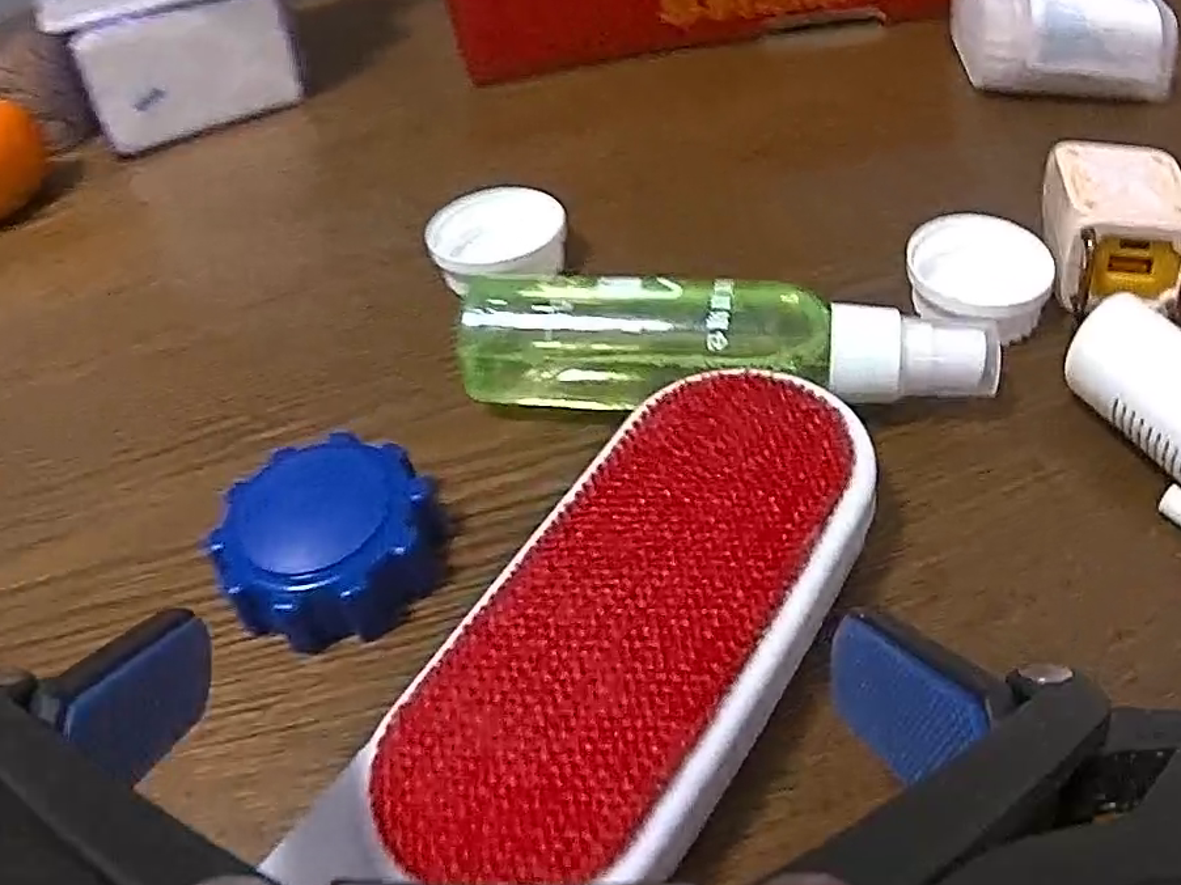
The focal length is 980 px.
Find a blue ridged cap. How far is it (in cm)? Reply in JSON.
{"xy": [321, 540], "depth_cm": 20.8}
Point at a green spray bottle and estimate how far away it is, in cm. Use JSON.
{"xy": [648, 343], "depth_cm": 22.5}
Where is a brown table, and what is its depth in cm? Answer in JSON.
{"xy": [7, 422], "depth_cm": 29.6}
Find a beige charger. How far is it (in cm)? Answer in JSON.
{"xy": [1120, 225], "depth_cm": 21.9}
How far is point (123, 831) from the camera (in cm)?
6.7
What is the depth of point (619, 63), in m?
0.41
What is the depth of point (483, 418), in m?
0.26
